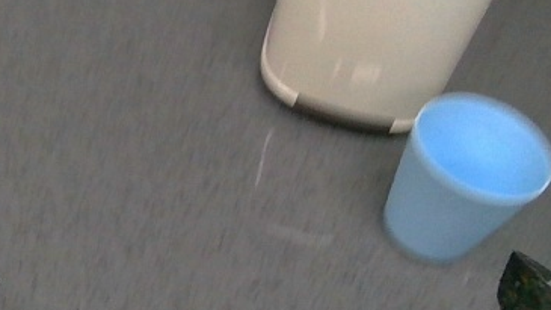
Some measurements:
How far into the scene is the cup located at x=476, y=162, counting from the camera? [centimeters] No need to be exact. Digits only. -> 38
